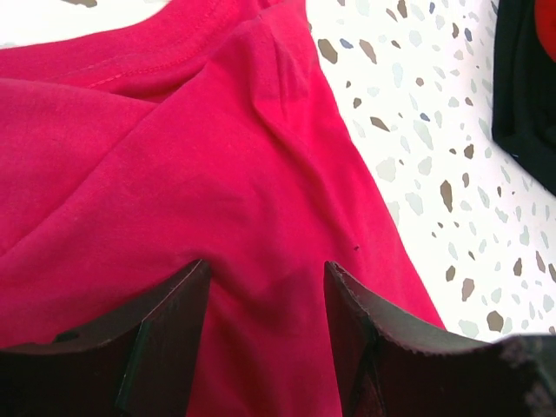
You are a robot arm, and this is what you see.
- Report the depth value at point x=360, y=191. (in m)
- 0.193 meters.
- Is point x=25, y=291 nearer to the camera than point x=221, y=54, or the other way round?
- Point x=25, y=291.
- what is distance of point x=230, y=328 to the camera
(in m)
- 0.144 meters.
